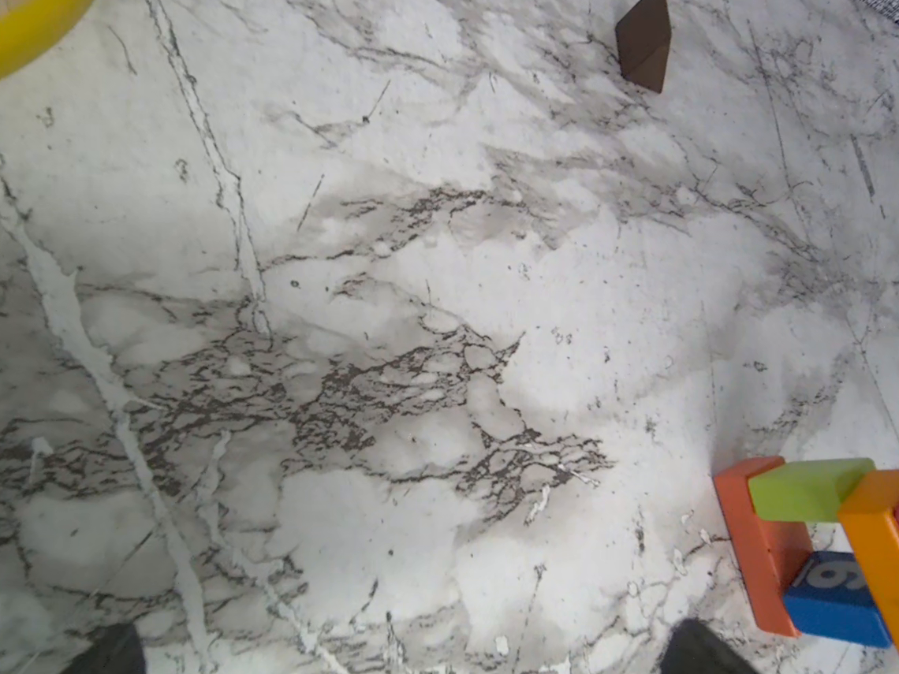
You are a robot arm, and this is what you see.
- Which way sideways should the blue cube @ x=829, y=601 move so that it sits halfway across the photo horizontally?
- left
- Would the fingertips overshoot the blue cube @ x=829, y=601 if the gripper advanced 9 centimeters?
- yes
